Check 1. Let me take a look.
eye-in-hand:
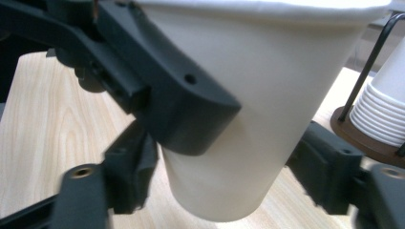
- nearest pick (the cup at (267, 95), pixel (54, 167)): cup at (267, 95)
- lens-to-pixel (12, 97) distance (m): 0.27
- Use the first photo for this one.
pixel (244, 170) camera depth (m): 0.07
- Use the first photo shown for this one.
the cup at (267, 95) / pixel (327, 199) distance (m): 0.04
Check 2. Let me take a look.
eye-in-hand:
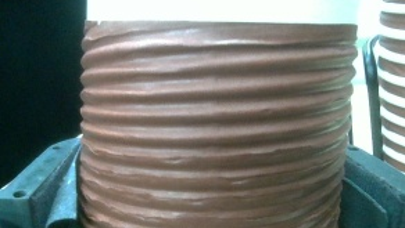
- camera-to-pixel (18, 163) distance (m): 1.24
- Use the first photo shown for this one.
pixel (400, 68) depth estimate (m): 0.20
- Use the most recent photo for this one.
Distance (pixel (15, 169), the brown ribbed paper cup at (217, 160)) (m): 1.46
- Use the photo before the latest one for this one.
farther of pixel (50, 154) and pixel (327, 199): pixel (50, 154)
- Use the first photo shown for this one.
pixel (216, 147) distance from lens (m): 0.06
